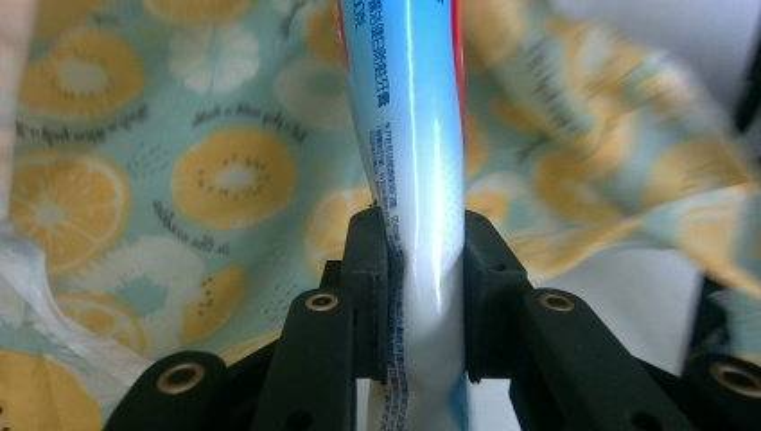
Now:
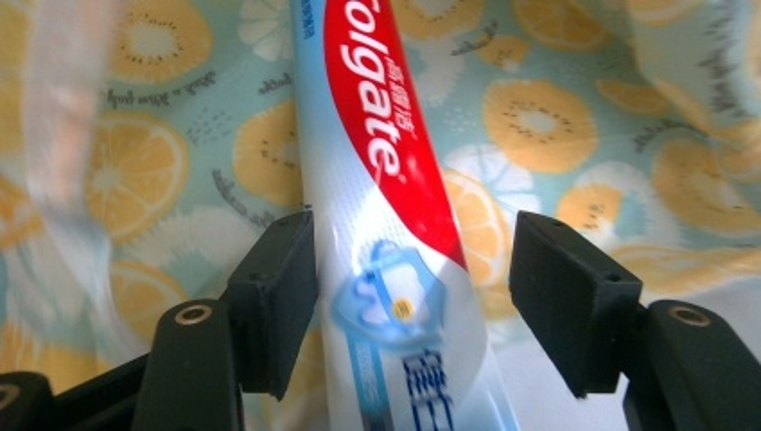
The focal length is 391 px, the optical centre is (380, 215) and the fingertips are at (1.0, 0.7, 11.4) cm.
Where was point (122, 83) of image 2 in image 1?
[57, 120]
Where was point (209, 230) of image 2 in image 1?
[154, 257]
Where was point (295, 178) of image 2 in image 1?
[230, 204]
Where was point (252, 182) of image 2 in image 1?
[191, 210]
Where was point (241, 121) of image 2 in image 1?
[177, 153]
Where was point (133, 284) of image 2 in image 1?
[84, 312]
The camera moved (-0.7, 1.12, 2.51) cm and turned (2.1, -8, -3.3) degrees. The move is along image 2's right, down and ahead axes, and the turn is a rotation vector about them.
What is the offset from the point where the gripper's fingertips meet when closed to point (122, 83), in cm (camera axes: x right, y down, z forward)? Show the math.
Same point in image 1: (57, 120)
Lens distortion: small
Corrected for the turn = (57, 120) rotated by (-2.1, 8, 3.3) degrees = (147, 128)
Shift in y = 128 - 83 = 45 px
Pixels from centre = 128 - 215 = -87 px
Depth = (focal length * move down - pixels from centre * move ahead) / shift = (391 * 1.12 - (-87) * 2.51) / 45 = (437.92 - (-218.37)) / 45 = 656.29 / 45 = 14.6 cm
Right of the camera = (x - centre x) * depth / focal length = (122 - 380) * 14.6 / 391 = -9.6 cm
Down from the camera = (y - centre y) * depth / focal length = (83 - 215) * 14.6 / 391 = -4.9 cm
From the fingertips = (right, down, depth) - fingertips = (-9.6, -4.9, 14.6) - (1.0, 0.7, 11.4) = (-10.6, -5.6, 3.2) cm
Between the fingers? no
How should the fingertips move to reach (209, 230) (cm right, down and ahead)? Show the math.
Same point in image 1: (154, 257)
Lens distortion: small
Corrected for the turn = (154, 257) rotated by (-2.1, 8, 3.3) degrees = (219, 258)
Shift in y = 258 - 230 = 28 px
Pixels from centre = 258 - 215 = 43 px
Depth = (focal length * move down - pixels from centre * move ahead) / shift = (391 * 1.12 - 43 * 2.51) / 28 = (437.92 - 107.93) / 28 = 329.99 / 28 = 11.8 cm
Right of the camera = (x - centre x) * depth / focal length = (209 - 380) * 11.8 / 391 = -5.2 cm
Down from the camera = (y - centre y) * depth / focal length = (230 - 215) * 11.8 / 391 = 0.5 cm
From the fingertips = (right, down, depth) - fingertips = (-5.2, 0.5, 11.8) - (1.0, 0.7, 11.4) = (-6.2, -0.2, 0.4) cm
Between the fingers? no
